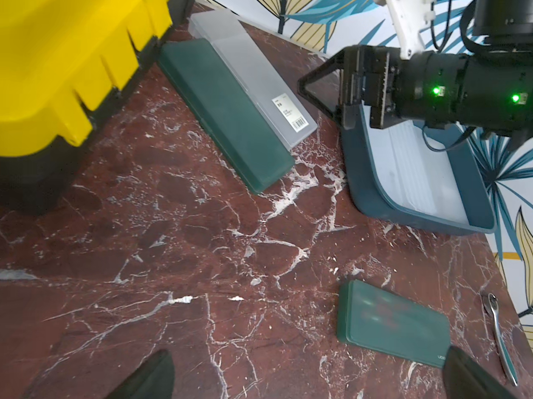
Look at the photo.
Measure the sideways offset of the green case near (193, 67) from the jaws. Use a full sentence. Compared with the fingertips, the green case near (193, 67) sits off to the side by 13.7 cm to the left.
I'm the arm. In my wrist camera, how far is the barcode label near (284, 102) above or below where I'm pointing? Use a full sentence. Measured in the wrist cam image, the barcode label near (284, 102)'s vertical distance from the end effector's aim line is 1.6 cm up.
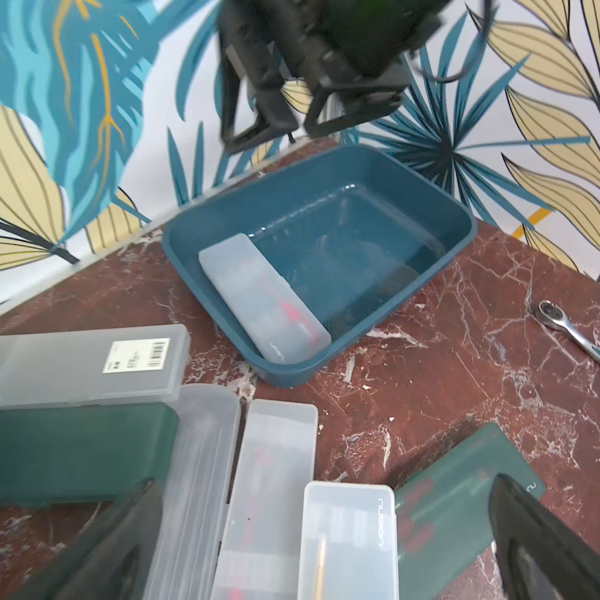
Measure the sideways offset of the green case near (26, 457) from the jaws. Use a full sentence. Compared with the fingertips, the green case near (26, 457) sits off to the side by 24.5 cm to the left.
